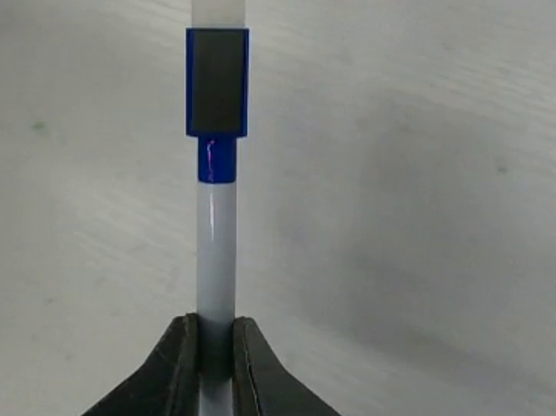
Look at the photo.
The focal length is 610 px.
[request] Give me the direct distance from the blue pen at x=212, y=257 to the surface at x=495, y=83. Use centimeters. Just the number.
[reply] 10
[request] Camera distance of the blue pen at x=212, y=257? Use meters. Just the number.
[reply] 0.14
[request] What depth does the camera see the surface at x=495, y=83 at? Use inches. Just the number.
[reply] 7
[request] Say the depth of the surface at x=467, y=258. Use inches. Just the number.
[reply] 8
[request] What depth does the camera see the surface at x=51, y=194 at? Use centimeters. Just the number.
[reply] 23
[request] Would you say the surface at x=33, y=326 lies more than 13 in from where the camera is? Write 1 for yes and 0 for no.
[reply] 0
